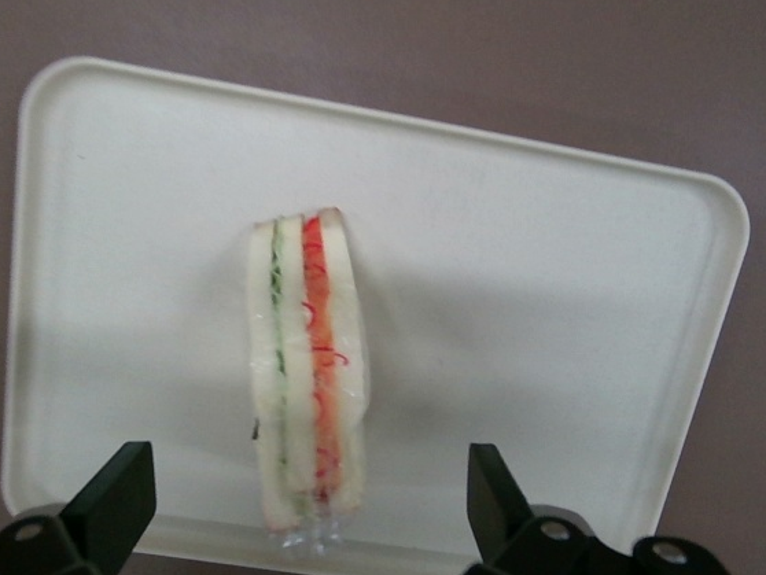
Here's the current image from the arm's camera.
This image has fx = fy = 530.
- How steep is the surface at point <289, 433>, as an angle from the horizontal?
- 11°
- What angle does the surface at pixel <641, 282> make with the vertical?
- 90°
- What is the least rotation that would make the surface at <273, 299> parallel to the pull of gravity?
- 48°
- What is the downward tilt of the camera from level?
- 77°
